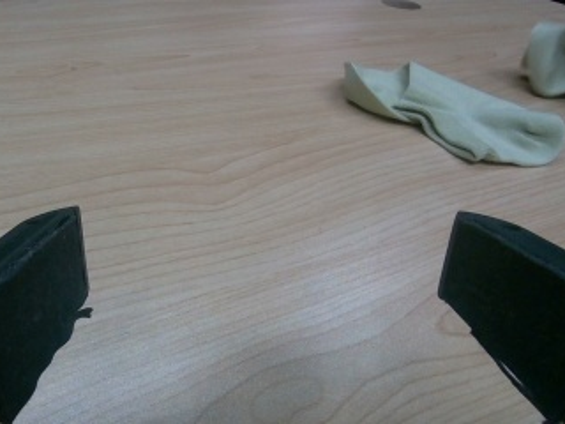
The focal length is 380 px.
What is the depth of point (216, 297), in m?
0.149
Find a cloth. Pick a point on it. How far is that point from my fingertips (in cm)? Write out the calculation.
Where the fingertips would meet: pixel (260, 237), depth ≈ 11.4 cm
Cloth: pixel (481, 128), depth ≈ 24.6 cm
Forward = object depth - fingertip depth = 24.6 - 11.4 = 13.2 cm
Right of the fingertips ≈ 15.4 cm
Down from the fingertips ≈ -6.2 cm
Total distance = √(forward² + right² + down²) = √(13.2² + 15.4² + (-6.2)²) = 21.2 cm
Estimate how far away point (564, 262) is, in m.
0.066
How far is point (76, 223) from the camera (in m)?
0.084
